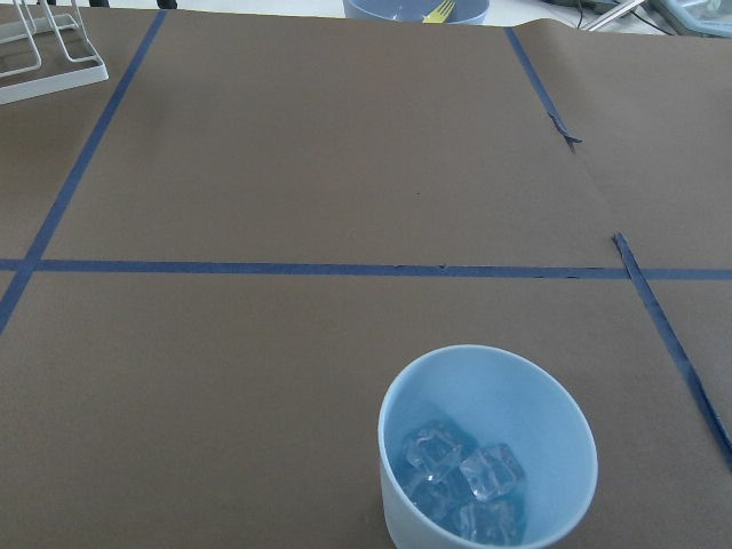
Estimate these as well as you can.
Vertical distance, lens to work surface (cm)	25.9
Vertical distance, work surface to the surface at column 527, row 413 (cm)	5.8
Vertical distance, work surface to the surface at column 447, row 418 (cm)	3.7
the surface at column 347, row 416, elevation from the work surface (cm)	0.0
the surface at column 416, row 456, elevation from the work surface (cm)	2.6
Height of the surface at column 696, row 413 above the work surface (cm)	0.0
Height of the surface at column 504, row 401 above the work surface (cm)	5.6
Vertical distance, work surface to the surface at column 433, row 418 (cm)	3.7
